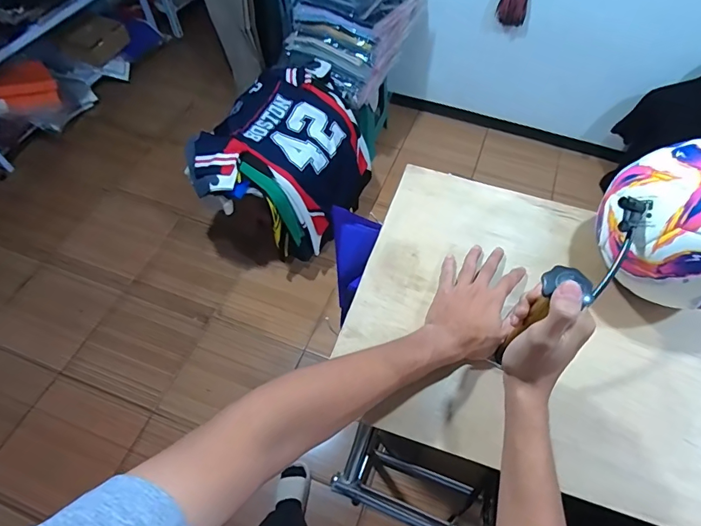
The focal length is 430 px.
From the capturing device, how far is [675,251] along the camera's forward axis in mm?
462

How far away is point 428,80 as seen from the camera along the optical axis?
205.7 cm

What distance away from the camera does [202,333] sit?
5.357ft

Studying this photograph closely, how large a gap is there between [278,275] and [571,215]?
132.2 centimetres

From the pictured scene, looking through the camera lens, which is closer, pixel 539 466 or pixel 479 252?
pixel 539 466

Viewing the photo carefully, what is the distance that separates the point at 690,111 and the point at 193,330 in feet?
6.855

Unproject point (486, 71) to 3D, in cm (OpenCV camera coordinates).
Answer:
(62.4, -87.3, 195.7)

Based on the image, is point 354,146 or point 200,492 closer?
point 200,492

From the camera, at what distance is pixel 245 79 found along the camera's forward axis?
2.057m

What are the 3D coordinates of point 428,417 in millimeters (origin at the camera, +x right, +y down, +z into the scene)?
(91, 180, 491)

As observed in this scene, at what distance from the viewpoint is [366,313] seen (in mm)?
556

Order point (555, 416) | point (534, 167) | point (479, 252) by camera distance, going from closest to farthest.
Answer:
point (555, 416)
point (479, 252)
point (534, 167)

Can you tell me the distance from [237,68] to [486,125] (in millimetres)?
1243

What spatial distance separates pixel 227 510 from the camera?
298mm

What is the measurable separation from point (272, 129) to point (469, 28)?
1025mm

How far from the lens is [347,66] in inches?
63.67

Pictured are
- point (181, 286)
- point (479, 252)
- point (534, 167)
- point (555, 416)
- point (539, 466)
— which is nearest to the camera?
point (539, 466)

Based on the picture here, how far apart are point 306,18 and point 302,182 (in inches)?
27.40

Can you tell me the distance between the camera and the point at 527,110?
1997 millimetres

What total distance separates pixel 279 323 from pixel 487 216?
126.9 cm

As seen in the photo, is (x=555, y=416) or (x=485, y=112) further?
(x=485, y=112)

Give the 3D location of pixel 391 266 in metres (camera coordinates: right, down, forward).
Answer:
(0.059, 0.006, 0.604)

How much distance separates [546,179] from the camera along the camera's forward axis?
202.7 centimetres
